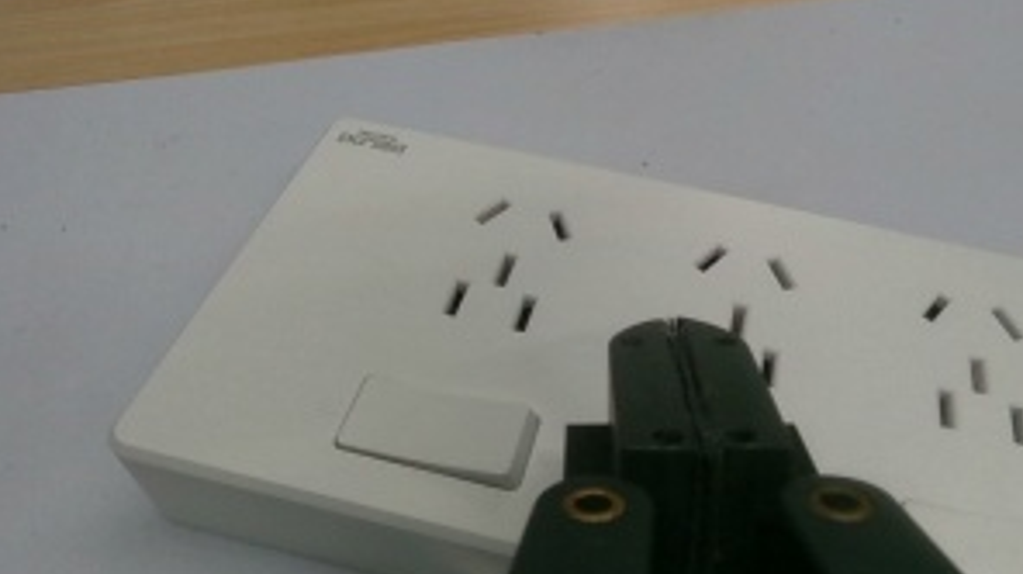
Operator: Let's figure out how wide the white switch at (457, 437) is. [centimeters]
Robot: 1.2 centimeters
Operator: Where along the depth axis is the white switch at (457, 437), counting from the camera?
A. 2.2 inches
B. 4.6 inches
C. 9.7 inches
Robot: B. 4.6 inches
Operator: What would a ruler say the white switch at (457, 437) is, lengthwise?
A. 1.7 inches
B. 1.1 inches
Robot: B. 1.1 inches
